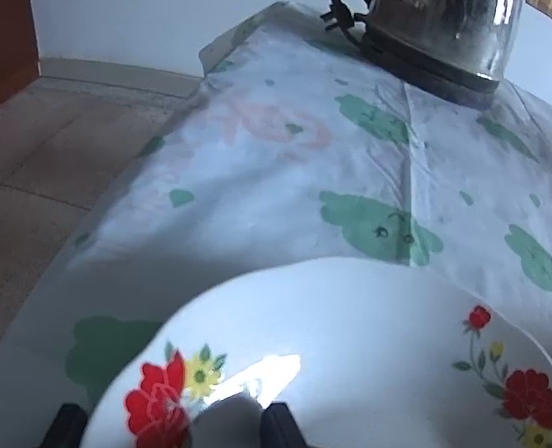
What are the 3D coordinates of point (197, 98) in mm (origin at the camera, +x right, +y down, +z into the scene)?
(-48, -85, 270)

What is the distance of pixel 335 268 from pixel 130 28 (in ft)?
6.479

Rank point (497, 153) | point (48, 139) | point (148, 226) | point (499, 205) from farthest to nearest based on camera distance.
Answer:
point (48, 139), point (497, 153), point (499, 205), point (148, 226)

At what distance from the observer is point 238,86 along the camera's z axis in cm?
29.3

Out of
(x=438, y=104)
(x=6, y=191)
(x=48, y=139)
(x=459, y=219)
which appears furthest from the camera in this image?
(x=48, y=139)

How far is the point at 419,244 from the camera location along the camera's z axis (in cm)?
20.6

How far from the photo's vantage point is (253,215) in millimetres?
194

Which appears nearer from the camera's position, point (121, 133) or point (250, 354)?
point (250, 354)

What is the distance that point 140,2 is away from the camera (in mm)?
1654

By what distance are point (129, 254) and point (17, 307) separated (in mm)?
1055

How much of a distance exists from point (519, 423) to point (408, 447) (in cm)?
4.7

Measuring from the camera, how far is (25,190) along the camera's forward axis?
130.7cm

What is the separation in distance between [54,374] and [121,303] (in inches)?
1.44

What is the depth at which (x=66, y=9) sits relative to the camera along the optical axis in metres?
1.712

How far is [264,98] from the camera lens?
0.285m

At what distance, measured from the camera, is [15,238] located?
45.12 inches

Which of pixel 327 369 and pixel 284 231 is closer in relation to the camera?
pixel 327 369

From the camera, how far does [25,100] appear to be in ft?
5.790

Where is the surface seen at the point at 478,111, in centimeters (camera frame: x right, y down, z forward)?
(21.0, -12.1, 38.6)

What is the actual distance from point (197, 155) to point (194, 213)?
0.152 feet

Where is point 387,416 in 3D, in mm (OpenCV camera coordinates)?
(42, 63, 132)

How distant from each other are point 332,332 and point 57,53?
229.8 centimetres
